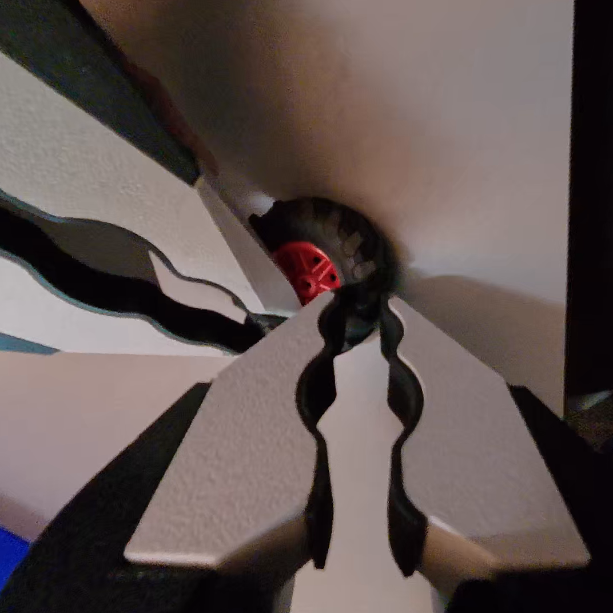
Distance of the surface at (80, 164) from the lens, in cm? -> Roughly 10.8 centimetres.
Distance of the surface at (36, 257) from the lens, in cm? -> Roughly 12.4 centimetres.
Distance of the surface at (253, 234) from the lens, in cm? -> Roughly 13.8 centimetres.
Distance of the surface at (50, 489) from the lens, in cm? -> Roughly 25.4 centimetres.
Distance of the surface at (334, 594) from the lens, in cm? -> Roughly 20.0 centimetres.
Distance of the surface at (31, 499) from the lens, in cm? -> Roughly 26.1 centimetres.
